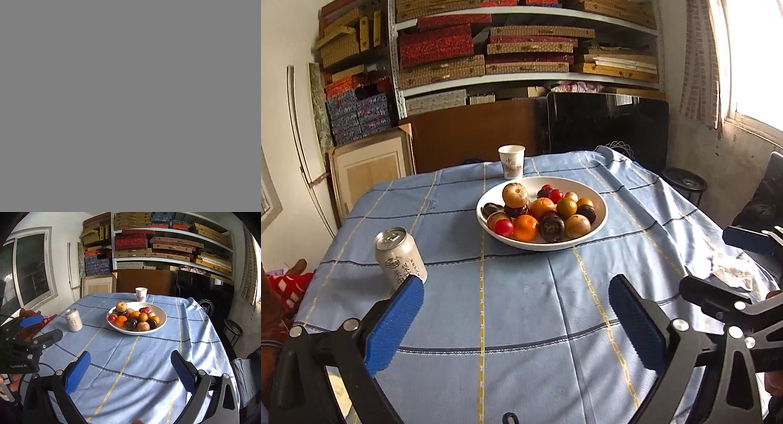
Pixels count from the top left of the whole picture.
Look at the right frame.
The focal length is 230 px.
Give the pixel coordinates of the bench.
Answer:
(519,322)

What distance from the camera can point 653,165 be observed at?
1513 mm

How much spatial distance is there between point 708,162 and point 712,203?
0.284 meters

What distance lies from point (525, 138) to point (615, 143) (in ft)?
2.006

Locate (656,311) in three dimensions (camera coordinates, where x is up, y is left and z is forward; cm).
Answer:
(-4.0, -5.4, 7.4)

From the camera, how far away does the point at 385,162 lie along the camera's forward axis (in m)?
1.222

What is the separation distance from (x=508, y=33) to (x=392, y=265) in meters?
1.478

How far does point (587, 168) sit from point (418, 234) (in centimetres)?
52.4

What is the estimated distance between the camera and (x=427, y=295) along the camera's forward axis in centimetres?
30.6

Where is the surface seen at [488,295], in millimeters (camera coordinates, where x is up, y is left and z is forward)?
(-119, 47, 309)

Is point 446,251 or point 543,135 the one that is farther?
point 543,135

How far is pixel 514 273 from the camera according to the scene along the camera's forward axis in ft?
1.126

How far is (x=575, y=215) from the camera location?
0.389 meters

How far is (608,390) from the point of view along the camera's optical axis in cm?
17.6

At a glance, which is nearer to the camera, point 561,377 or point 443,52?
point 561,377

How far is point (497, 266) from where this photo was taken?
1.168 feet

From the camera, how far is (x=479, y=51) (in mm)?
1148

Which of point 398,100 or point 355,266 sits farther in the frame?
point 398,100
